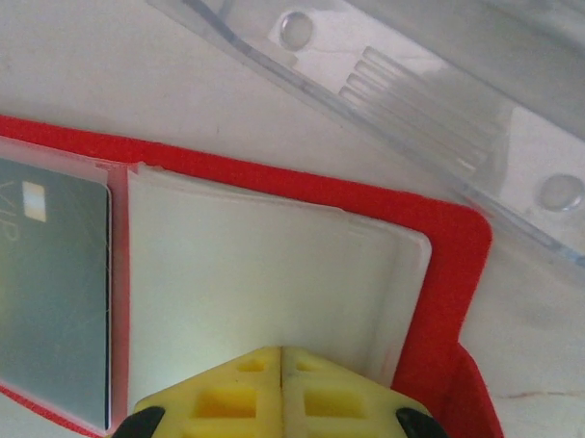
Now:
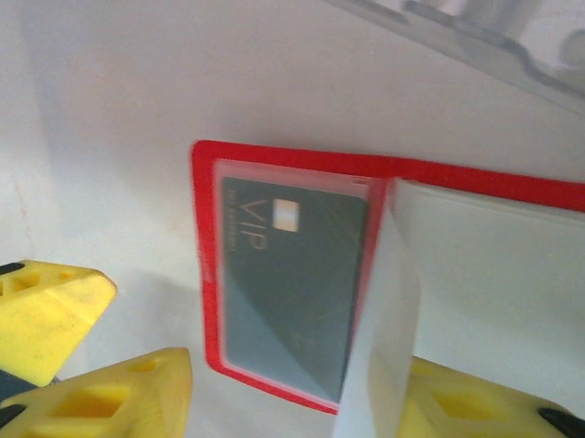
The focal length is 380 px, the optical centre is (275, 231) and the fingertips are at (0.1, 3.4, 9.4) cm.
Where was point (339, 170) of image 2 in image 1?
[83, 151]
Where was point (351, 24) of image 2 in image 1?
out of view
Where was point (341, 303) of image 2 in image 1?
[97, 309]
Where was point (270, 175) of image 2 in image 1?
[16, 152]
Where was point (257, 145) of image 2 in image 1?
[2, 115]
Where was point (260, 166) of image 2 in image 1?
[5, 140]
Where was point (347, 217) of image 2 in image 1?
[91, 205]
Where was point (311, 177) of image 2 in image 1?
[55, 157]
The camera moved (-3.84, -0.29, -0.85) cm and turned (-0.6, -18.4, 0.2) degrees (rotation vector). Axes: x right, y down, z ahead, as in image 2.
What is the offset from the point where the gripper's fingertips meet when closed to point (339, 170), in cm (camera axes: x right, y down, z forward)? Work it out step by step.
Same point in image 1: (83, 151)
Lens distortion: small
Without the rotation = (83, 151) rotated by (0.6, 18.4, -0.2) degrees = (218, 155)
Shift in x = 218 - 339 = -121 px
Pixels from centre = 218 - 275 = -57 px
Depth = (focal length * move right - pixels from centre * move ahead) / shift = (380 * (-3.84) - (-57) * (-0.85)) / (-121) = (-1459.2 - 48.45) / (-121) = -1507.65 / (-121) = 12.5 cm
Right of the camera = (x - centre x) * depth / focal length = (339 - 275) * 12.5 / 380 = 2.1 cm
Down from the camera = (y - centre y) * depth / focal length = (170 - 231) * 12.5 / 380 = -2.0 cm
From the fingertips = (right, down, depth) - fingertips = (2.1, -2.0, 12.5) - (0.1, 3.4, 9.4) = (2.0, -5.4, 3.1) cm
Is that point where the fingertips would close? no
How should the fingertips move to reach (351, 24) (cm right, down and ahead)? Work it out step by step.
Same point in image 1: out of view, so can't triangulate
Depth by eye ≈ 11.5 cm
Right of the camera = (x - centre x) * depth / focal length = (351 - 275) * 11.5 / 380 = 2.3 cm
Down from the camera = (y - centre y) * depth / focal length = (24 - 231) * 11.5 / 380 = -6.3 cm
From the fingertips = (right, down, depth) - fingertips = (2.3, -6.3, 11.5) - (0.1, 3.4, 9.4) = (2.2, -9.7, 2.1) cm
Is that point where the fingertips would close? no
